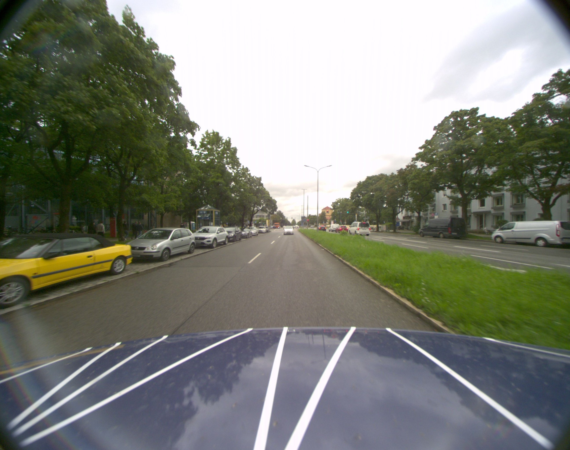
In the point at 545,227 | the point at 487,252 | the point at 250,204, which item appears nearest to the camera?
the point at 487,252

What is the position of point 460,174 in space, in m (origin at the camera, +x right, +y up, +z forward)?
(21.19, 6.39, 24.37)

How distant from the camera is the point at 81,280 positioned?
5327mm

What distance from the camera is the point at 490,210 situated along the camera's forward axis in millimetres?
30664

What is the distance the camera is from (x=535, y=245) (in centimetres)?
1498

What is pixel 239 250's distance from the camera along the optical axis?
530 inches

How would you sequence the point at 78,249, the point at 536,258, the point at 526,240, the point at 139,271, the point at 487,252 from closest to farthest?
1. the point at 78,249
2. the point at 139,271
3. the point at 536,258
4. the point at 487,252
5. the point at 526,240

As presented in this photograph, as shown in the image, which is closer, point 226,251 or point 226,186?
point 226,251

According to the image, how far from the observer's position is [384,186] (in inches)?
1529

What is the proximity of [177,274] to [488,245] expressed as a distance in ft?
73.0

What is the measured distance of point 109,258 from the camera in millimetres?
6101

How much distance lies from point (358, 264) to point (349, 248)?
11.2 feet

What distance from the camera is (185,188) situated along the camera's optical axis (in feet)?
108

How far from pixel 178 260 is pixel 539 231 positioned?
24618 mm

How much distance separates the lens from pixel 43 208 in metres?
20.3

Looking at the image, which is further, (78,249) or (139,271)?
(139,271)

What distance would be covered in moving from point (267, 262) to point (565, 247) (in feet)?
72.0

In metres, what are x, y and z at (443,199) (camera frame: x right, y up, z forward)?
(31.48, 5.57, 40.04)

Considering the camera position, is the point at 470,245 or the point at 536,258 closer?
the point at 536,258

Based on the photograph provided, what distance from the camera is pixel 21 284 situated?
4.07 metres

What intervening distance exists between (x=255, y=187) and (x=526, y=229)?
38.1 meters

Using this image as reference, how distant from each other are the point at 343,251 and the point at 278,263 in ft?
10.1

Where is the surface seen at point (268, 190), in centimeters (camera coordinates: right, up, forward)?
(-430, 900, 4951)
